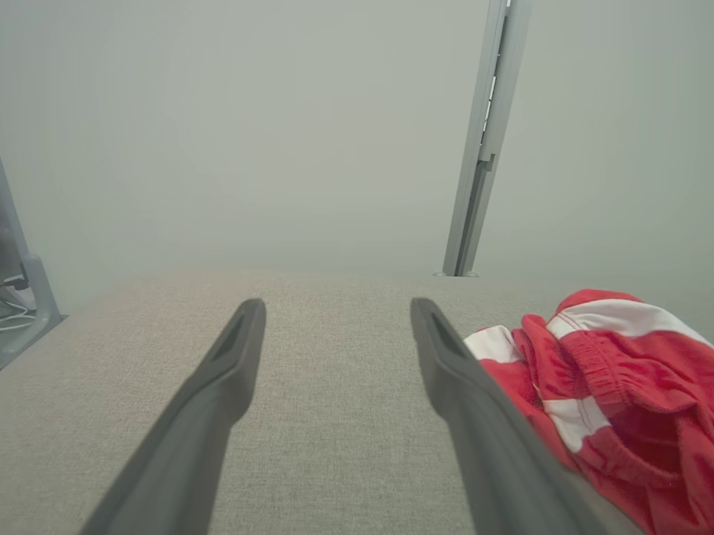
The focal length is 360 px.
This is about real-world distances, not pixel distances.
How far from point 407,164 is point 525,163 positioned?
0.24 meters

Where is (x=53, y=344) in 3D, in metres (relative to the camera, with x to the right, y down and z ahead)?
(-0.292, 0.074, 0.330)

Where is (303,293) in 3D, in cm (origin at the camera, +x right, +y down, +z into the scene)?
(-6.3, 3.1, 42.5)

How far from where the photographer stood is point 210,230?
0.79 metres

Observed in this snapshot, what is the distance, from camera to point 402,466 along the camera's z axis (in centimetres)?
22.3

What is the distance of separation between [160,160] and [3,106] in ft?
1.04

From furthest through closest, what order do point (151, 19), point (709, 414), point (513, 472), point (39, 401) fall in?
point (151, 19) > point (39, 401) > point (709, 414) > point (513, 472)

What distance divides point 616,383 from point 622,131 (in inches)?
28.71

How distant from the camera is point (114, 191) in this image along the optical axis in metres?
0.75

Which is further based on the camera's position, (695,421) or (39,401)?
(39,401)

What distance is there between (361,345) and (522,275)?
0.64 m

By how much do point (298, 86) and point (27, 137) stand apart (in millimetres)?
559

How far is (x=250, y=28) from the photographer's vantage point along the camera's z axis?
647 mm

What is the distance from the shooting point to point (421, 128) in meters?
0.72

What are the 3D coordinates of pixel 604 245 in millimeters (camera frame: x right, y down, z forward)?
(555, -49, 824)

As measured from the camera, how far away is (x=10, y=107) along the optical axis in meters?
0.67

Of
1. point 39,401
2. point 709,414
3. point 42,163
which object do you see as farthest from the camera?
point 42,163

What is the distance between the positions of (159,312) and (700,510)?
1.441 feet

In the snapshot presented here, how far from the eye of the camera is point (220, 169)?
0.74 meters

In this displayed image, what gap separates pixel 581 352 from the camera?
23.9 centimetres

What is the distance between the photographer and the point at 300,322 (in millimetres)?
364

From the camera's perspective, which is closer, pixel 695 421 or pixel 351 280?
pixel 695 421

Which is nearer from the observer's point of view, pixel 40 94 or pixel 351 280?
pixel 351 280
